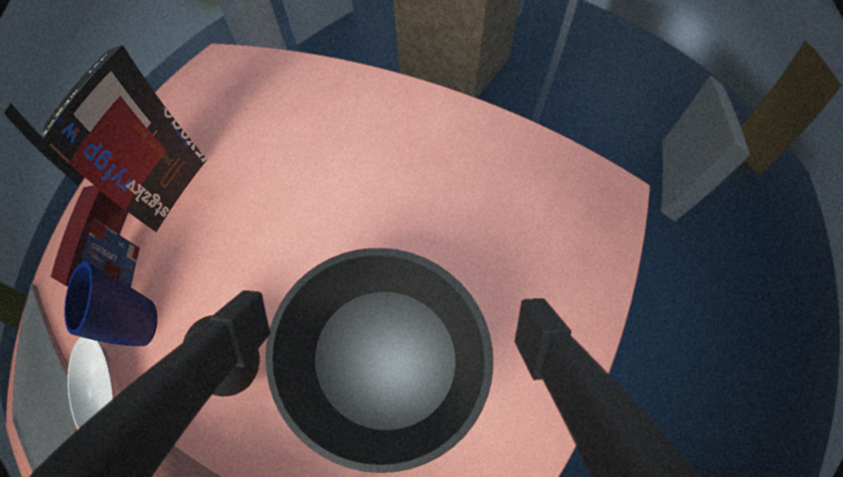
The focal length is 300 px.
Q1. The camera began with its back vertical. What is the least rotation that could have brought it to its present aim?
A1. ~65°.

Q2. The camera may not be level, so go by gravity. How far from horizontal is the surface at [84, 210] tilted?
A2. ~1°.

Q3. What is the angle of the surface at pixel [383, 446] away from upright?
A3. ~17°.

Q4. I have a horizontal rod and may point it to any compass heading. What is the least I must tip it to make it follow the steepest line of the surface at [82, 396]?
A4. ~52°.

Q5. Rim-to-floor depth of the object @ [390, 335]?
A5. ~1.2 in.

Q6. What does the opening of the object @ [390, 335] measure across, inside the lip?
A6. ~3.5 in.

